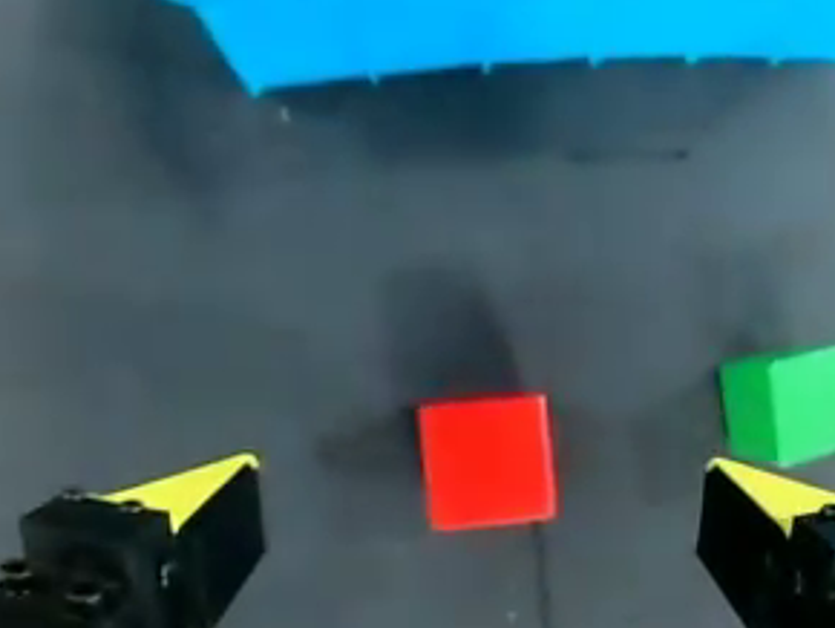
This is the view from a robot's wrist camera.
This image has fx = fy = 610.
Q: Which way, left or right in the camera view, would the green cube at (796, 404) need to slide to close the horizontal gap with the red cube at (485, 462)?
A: Left
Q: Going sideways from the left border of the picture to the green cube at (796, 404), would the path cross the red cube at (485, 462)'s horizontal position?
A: Yes
